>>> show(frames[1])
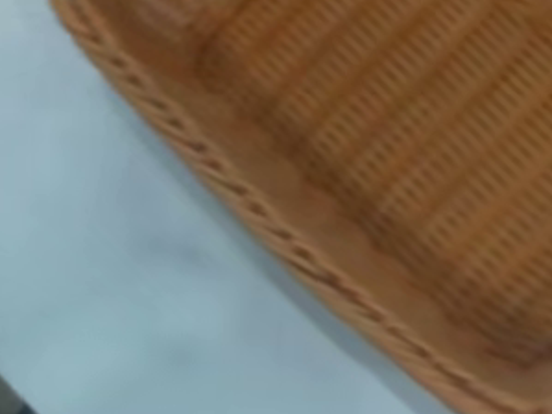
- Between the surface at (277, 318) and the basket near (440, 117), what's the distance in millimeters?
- Roughly 117 mm.
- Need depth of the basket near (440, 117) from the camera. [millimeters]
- I'd estimate 521 mm.
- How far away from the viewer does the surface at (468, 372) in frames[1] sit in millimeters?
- 402 mm from the camera.
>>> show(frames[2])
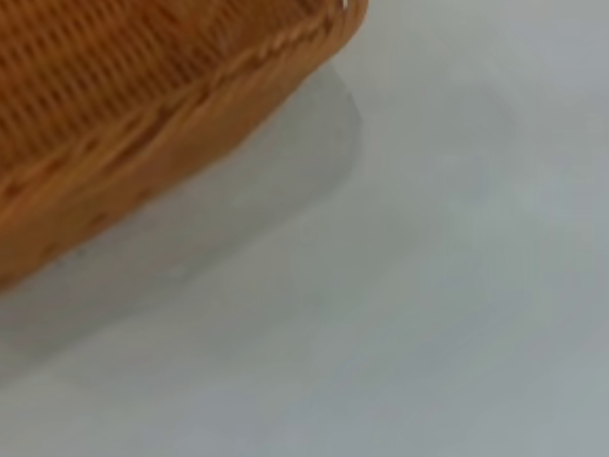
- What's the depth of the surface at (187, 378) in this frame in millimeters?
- About 441 mm from the camera.
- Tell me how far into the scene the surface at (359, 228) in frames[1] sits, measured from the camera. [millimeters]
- It's roughly 510 mm from the lens.
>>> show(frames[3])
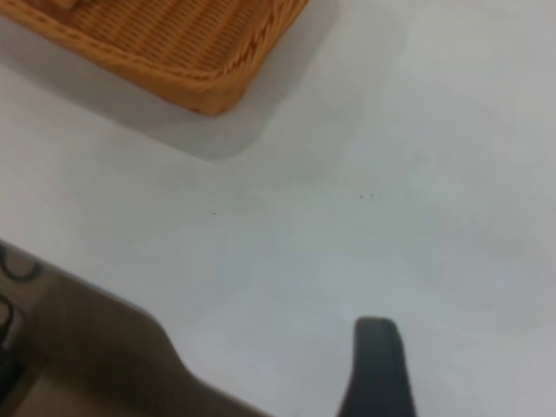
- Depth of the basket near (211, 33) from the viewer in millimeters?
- It's 538 mm away.
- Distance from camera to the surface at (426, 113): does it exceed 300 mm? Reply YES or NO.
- YES
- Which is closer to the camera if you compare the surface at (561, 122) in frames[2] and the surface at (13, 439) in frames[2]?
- The surface at (13, 439) in frames[2] is nearer.
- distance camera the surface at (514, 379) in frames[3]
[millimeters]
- Looks like 448 mm.
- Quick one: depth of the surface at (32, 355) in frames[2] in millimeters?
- 441 mm from the camera.
